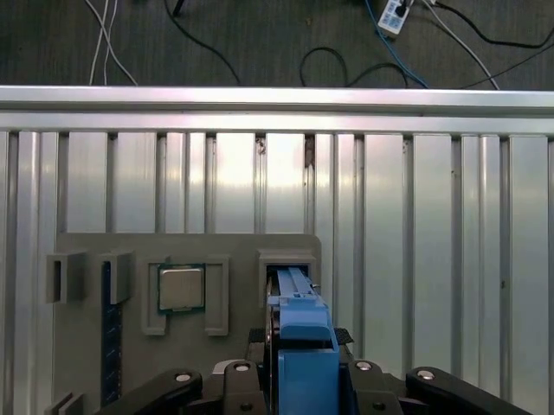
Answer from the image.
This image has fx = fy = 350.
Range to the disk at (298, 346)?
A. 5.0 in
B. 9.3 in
A
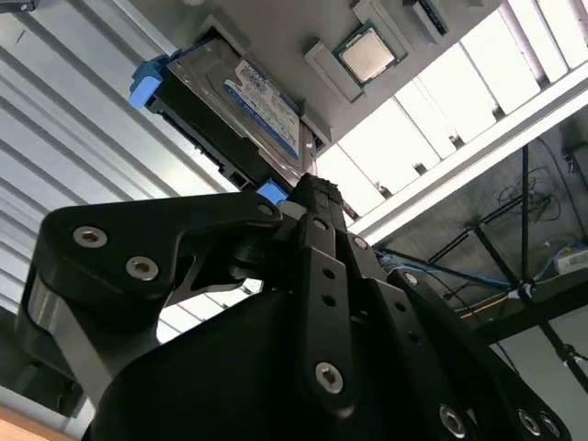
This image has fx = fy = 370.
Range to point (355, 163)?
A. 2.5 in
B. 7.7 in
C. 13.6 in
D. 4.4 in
C
